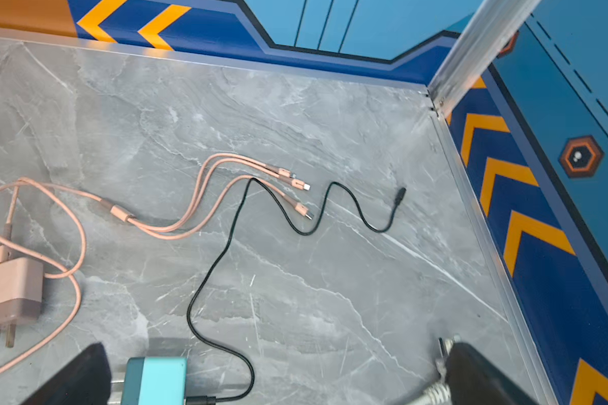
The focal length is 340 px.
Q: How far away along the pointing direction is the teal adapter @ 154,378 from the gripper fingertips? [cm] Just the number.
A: 10.2
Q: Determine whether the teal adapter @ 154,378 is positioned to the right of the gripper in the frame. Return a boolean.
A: False
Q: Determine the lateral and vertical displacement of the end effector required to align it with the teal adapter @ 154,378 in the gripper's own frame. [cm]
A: left: 9.5, then down: 16.3
